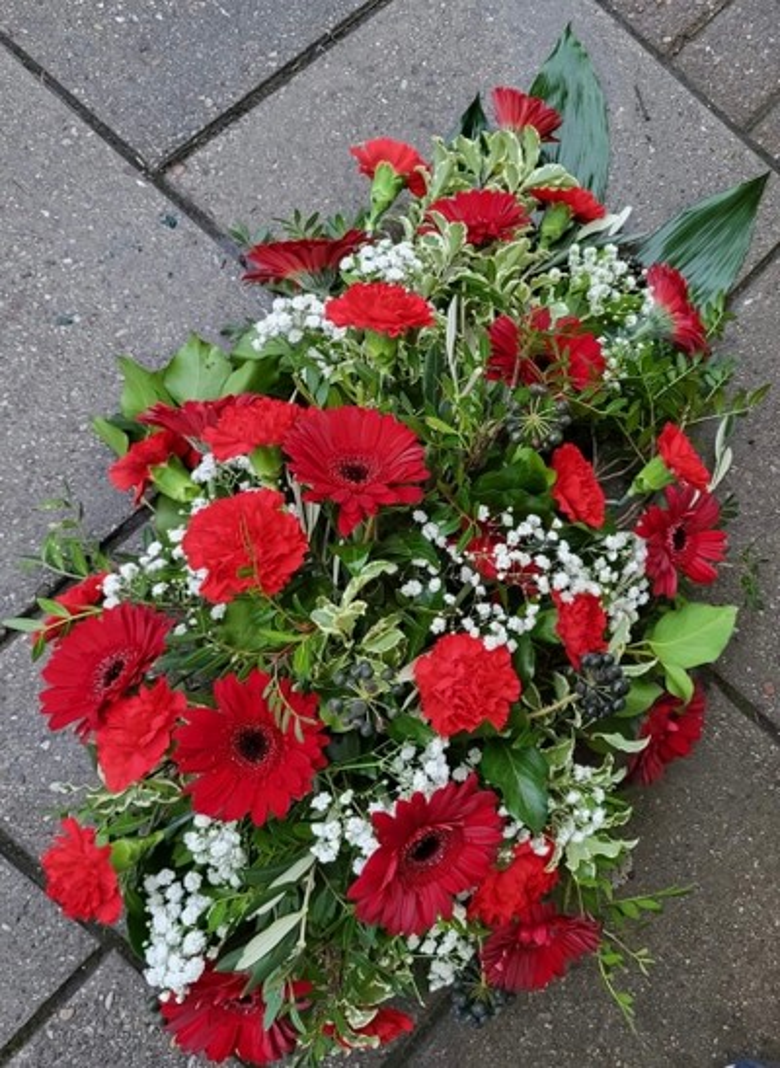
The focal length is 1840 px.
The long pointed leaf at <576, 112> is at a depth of 122.0 centimeters.
